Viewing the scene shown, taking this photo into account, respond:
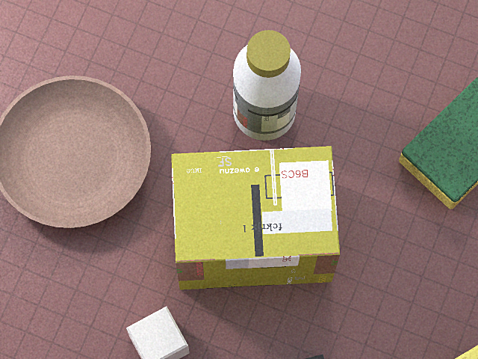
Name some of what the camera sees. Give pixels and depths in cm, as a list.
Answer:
- bowl [72, 151]: 107.3 cm
- box [255, 218]: 97.6 cm

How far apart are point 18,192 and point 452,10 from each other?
36.6cm

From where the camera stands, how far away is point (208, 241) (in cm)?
97.1

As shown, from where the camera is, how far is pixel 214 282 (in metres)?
1.029

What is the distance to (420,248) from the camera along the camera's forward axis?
1057mm

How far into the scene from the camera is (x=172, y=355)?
39.60 inches

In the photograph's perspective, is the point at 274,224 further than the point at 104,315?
No

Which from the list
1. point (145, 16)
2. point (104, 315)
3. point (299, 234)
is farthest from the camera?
point (145, 16)

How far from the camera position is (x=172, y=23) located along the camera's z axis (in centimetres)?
110.9

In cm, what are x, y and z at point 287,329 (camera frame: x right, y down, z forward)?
(3.6, 10.9, 103.8)

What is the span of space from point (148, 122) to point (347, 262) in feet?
0.610

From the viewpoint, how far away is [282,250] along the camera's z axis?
38.18 inches

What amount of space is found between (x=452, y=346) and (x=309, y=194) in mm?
163

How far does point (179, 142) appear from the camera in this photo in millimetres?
1080

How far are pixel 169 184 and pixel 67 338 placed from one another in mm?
138

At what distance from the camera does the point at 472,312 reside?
1.043m

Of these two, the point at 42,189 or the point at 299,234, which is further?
the point at 42,189

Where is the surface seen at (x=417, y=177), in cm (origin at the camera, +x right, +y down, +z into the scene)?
(13.4, -0.1, 106.7)
